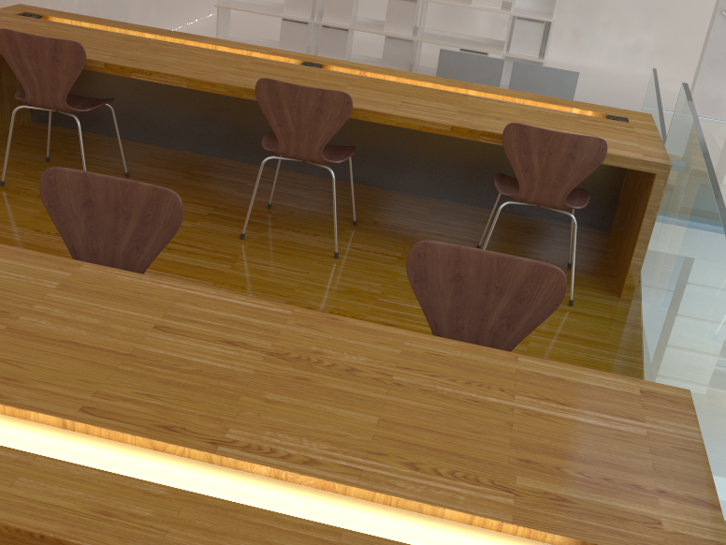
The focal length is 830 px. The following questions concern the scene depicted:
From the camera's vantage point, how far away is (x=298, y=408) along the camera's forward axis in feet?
4.96

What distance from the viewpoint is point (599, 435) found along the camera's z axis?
1543 mm

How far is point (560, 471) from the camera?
1439 millimetres

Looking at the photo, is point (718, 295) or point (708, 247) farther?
point (708, 247)

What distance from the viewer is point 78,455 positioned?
1.37m

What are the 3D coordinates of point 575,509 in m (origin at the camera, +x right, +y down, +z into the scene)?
(0.35, 0.39, 1.36)

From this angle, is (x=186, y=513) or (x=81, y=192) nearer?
(x=186, y=513)

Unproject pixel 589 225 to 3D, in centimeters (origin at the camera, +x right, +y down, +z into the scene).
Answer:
(112, -23, 406)

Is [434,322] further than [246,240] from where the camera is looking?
No

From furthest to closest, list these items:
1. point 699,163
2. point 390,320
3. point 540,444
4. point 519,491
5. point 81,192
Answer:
1. point 390,320
2. point 699,163
3. point 81,192
4. point 540,444
5. point 519,491

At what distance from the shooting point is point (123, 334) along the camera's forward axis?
1.66 m

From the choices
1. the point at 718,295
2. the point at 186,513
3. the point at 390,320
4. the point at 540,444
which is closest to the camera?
the point at 186,513

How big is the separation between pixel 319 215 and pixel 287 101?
74 cm

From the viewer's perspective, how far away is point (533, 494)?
1.38m

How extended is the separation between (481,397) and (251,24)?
9.46 m

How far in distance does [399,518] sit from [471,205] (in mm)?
2952

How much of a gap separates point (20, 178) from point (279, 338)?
8.36ft

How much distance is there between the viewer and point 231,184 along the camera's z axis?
401 centimetres

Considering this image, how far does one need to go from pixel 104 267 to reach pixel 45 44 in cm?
184

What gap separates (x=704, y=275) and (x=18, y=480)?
176cm

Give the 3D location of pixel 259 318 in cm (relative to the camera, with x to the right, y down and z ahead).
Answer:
(-22, 10, 177)

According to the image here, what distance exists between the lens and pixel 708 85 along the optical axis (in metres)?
8.64

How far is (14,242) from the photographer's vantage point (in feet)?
10.6
